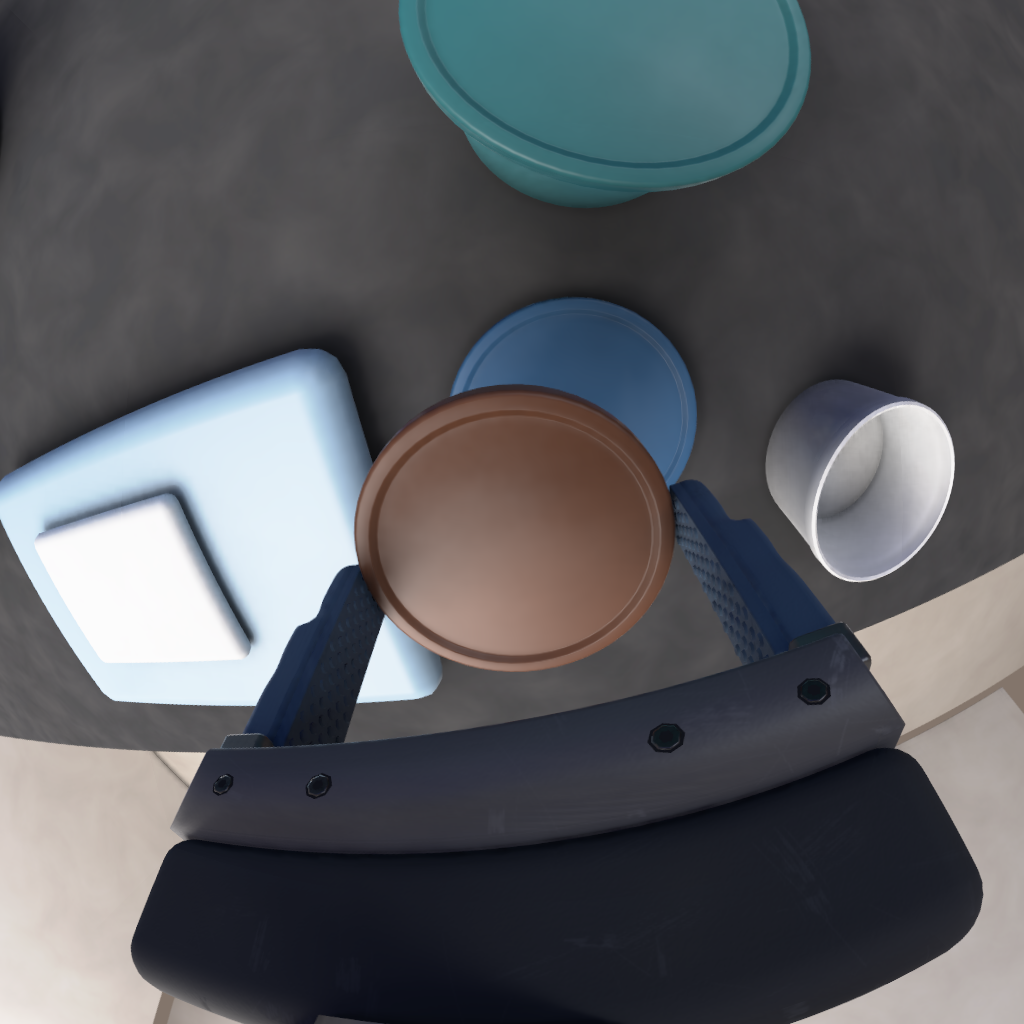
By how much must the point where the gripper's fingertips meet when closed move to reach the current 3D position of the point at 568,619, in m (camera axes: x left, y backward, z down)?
(-0.016, -0.003, 0.022)

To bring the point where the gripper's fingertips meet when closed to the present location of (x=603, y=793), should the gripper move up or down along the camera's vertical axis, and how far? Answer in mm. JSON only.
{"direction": "down", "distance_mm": 21}

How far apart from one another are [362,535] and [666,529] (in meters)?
0.089

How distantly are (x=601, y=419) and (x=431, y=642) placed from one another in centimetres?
9.0

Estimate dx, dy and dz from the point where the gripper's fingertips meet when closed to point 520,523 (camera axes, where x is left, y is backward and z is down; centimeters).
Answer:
(0.0, 1.3, -0.9)

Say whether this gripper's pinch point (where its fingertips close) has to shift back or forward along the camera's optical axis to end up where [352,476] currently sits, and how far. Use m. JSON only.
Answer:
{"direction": "forward", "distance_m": 0.052}

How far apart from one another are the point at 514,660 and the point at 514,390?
0.091 meters

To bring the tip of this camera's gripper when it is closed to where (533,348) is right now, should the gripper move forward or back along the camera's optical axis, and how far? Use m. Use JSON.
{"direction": "forward", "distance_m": 0.050}

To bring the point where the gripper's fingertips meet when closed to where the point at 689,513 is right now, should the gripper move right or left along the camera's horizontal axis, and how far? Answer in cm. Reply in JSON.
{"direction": "right", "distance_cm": 4.5}

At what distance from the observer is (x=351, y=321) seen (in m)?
0.204

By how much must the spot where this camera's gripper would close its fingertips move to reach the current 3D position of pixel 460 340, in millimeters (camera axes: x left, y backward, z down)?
(25, -55, -88)

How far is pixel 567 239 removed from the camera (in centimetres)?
18.9

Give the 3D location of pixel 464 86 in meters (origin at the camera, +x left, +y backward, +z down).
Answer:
(0.012, -0.092, -0.106)

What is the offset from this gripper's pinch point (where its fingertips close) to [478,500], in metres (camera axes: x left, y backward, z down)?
(0.011, 0.016, -0.016)

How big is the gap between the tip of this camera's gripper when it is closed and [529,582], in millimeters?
10

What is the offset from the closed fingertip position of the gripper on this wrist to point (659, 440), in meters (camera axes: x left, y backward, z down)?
(-0.066, -0.067, -0.046)

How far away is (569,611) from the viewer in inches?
6.12

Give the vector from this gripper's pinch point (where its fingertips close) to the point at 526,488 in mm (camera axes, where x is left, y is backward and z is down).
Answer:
(-2, 17, -19)

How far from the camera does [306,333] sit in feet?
0.675

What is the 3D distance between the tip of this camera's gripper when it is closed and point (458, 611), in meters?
0.027
